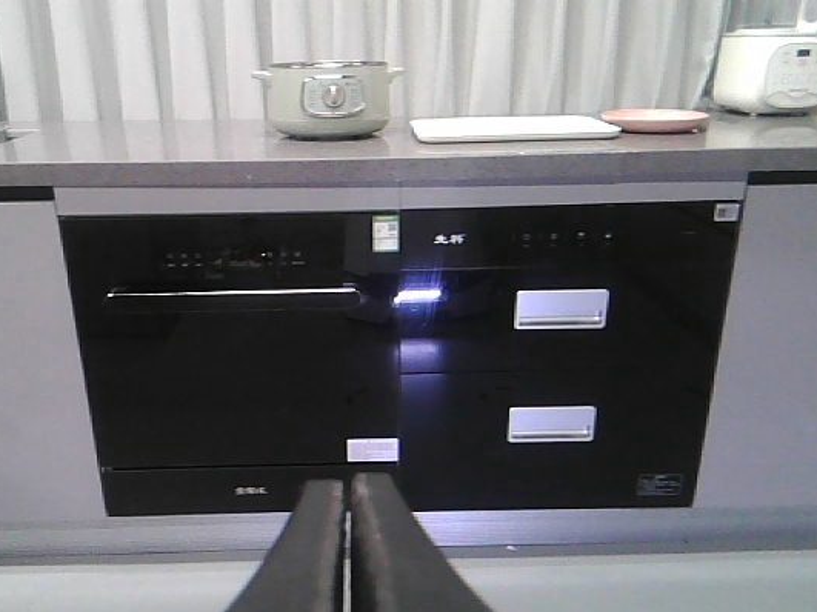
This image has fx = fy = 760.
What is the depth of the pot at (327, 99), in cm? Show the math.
Real size ≈ 23.7 cm
Edge pixels: (266, 99), (388, 99)
Apparent size = 388 - 266 = 122 px
Depth = focal length · real size / apparent size = 760 · 23.7 / 122 = 147.6 cm
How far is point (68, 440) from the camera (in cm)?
146.4
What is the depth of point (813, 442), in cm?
149.3
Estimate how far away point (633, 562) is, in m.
1.570
